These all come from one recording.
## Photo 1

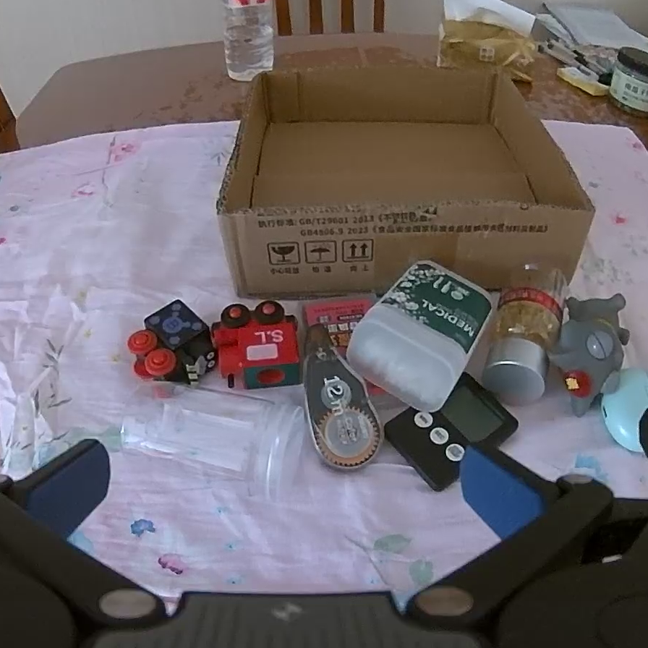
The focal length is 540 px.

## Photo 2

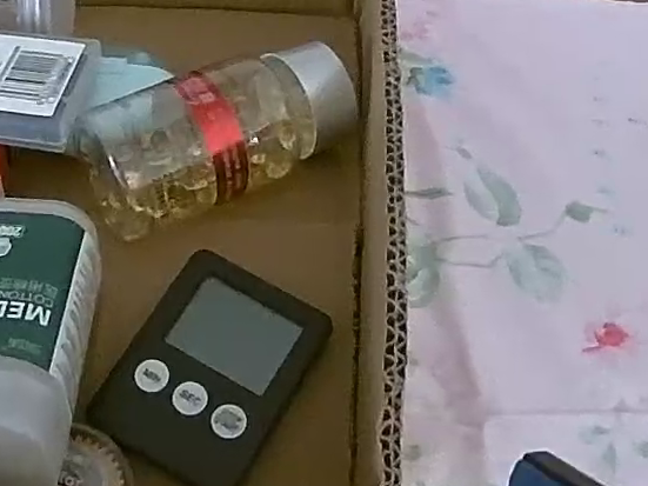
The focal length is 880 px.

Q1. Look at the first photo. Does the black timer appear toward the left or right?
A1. Right.

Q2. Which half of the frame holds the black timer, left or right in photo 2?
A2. Left.

